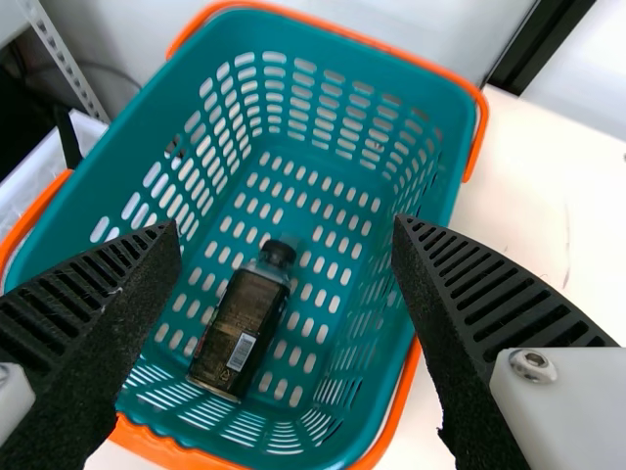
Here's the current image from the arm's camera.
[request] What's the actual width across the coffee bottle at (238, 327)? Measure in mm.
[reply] 60 mm
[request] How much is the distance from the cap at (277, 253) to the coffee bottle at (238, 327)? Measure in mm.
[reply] 89 mm
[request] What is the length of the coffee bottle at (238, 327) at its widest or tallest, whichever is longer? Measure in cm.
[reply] 15.8 cm
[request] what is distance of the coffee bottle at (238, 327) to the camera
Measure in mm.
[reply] 360 mm
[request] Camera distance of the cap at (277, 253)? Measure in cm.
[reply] 40.8 cm
